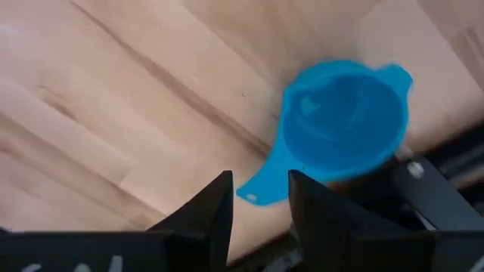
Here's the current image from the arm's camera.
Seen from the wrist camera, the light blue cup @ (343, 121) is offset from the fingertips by 6.5 centimetres to the right.
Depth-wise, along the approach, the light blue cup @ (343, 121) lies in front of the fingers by 7.5 centimetres.
